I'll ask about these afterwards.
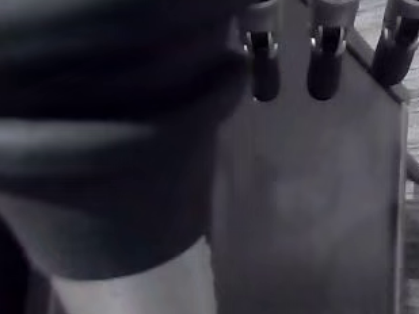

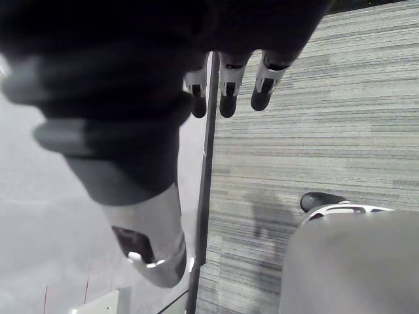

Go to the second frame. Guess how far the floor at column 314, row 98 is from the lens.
59.3 centimeters

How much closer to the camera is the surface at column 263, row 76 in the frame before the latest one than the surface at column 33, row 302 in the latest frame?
6.2 centimeters

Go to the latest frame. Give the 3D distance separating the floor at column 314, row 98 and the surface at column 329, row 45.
17.3 centimeters

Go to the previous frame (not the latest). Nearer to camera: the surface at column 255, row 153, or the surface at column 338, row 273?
the surface at column 255, row 153

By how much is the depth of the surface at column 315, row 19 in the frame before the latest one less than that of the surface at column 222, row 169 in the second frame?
54.8 centimeters

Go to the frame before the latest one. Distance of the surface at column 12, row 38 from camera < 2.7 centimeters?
no

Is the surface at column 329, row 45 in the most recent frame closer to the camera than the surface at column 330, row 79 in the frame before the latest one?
no

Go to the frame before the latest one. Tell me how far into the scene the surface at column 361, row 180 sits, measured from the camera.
31.4 centimeters

